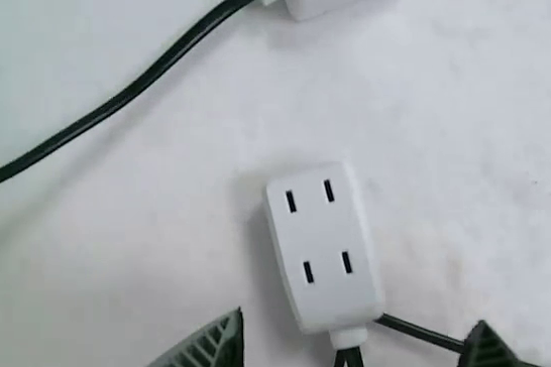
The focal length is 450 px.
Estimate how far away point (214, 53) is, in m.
0.162
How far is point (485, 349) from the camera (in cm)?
9.6
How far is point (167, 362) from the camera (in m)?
0.101
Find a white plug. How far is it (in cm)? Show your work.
Pixel: (314, 206)
Endpoints: (304, 171), (349, 347)
Size in the image = sqrt((349 - 304)^2 + (347 - 171)^2) = 182 px
True size: about 5.8 cm
Depth = focal length * true size / size in the image = 450 * 5.8 / 182 = 14.3 cm
